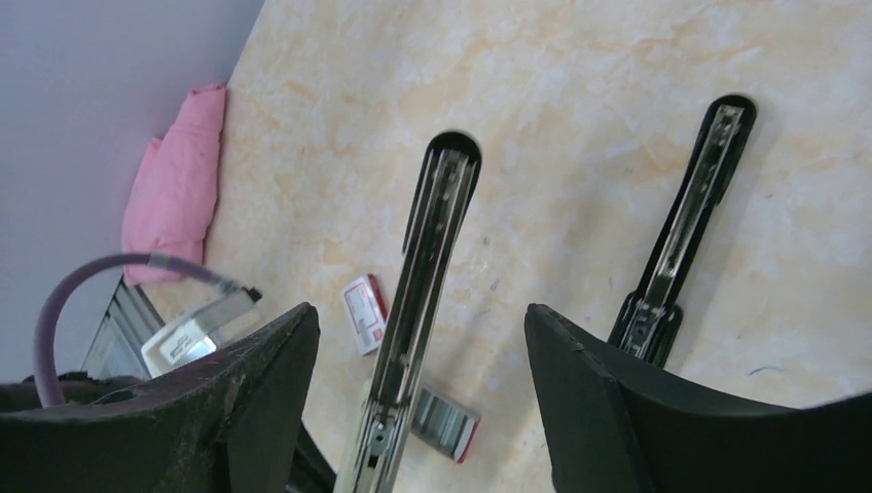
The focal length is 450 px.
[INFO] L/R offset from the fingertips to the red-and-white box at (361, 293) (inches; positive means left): 2.6
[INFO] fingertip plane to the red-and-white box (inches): 6.4
